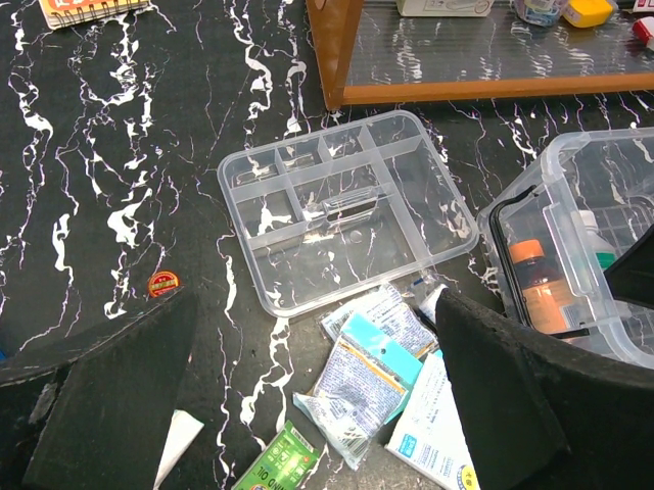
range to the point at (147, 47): 42 cm
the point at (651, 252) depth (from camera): 27 cm
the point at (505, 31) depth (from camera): 48 cm
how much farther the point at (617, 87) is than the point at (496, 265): 7 cm
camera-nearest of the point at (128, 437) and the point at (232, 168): the point at (128, 437)
